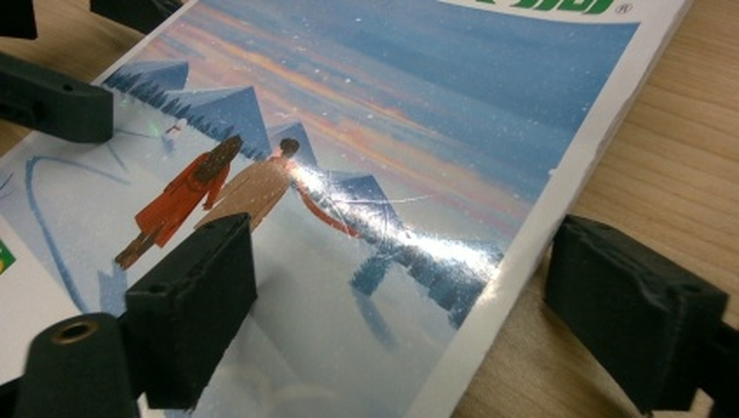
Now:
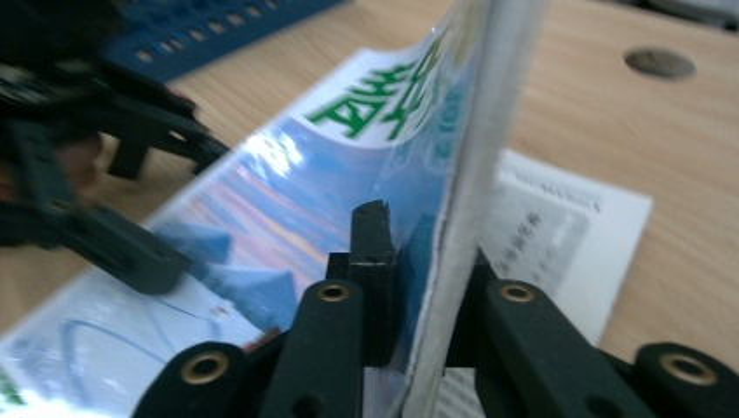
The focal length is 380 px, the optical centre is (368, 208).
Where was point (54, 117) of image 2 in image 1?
out of view
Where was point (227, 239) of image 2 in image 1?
[185, 68]
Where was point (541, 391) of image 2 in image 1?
on the gripper
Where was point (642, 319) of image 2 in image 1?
[679, 44]
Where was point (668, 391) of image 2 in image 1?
on the gripper
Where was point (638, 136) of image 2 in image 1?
out of view
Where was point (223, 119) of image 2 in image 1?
out of view
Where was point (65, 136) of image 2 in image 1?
out of view
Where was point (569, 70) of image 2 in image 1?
out of view
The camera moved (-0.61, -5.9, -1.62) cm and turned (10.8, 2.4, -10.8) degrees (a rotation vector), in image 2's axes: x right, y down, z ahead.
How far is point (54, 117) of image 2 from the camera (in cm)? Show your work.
Same point in image 1: out of view, so can't triangulate
Depth ≈ 17.3 cm
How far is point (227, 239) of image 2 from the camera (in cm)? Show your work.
Same point in image 1: (185, 68)
Lens distortion: small
With the camera's turn undone = (185, 68) rotated by (-10.8, -2.4, 10.8) degrees = (198, 111)
Shift in y = 111 - 239 = -128 px
Pixels from centre = 111 - 208 = -97 px
Depth = (focal length × move down - pixels from centre × move ahead) / shift = (380 × (-5.9) - (-97) × (-1.62)) / (-128) = (-2242 - 157.14) / (-128) = -2399.14 / (-128) = 18.7 cm
